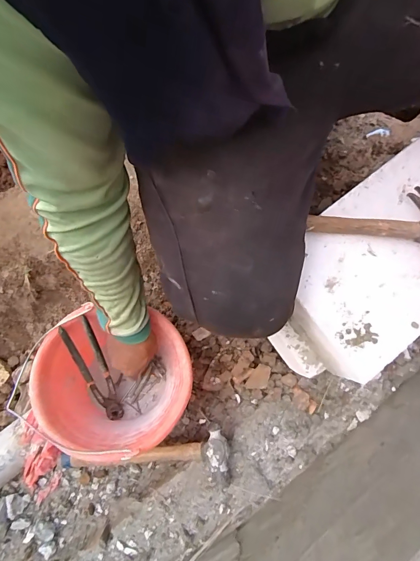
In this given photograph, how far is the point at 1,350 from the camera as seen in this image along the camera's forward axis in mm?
712

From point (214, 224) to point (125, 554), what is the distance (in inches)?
22.40

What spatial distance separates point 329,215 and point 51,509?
73.3 cm

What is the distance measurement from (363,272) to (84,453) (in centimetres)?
47.1

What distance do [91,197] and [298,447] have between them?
0.529 meters

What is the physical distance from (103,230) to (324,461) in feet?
1.694

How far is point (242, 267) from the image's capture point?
0.323 meters

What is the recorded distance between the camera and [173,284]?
1.178ft

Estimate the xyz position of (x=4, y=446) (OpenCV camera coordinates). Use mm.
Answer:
(-385, 310, 621)

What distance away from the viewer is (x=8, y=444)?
62.1cm

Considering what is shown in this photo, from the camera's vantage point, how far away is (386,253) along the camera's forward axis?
0.434 m

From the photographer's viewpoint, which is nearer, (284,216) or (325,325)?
(284,216)

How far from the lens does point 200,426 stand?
66.7 centimetres

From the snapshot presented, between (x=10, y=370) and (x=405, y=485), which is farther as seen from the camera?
(x=10, y=370)

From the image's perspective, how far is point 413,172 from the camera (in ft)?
1.486

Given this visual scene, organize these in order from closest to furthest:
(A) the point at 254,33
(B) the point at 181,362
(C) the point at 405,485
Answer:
(A) the point at 254,33 < (C) the point at 405,485 < (B) the point at 181,362

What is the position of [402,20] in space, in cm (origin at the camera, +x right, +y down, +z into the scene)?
(20.4, -27.6, 35.3)

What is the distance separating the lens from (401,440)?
0.473 metres

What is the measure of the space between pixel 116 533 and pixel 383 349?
0.523m

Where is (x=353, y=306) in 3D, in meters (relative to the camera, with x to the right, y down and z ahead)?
(0.182, 0.032, 0.421)

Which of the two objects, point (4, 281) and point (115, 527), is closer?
point (115, 527)

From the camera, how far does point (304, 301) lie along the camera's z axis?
0.418 metres

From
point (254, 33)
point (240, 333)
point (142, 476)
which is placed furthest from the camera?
point (142, 476)
